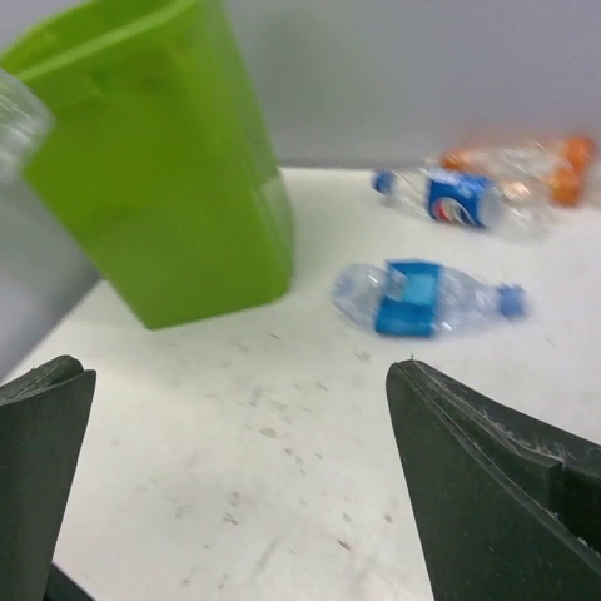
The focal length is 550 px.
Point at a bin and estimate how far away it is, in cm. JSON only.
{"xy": [153, 174], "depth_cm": 59.2}
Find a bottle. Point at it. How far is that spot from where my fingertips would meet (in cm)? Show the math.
Where the fingertips would meet: at (236, 366), depth ~ 14.9 cm
Bottle: at (408, 299), depth ~ 60.5 cm
Forward = object depth - fingertip depth = 60.5 - 14.9 = 45.6 cm
Right of the fingertips ~ 18.2 cm
Down from the fingertips ~ -1.8 cm
Distance = sqrt(forward**2 + right**2 + down**2) = sqrt(45.6**2 + 18.2**2 + (-1.8)**2) = 49.1 cm
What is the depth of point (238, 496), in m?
0.542
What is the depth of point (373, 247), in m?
0.736
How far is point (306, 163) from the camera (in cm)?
95.5
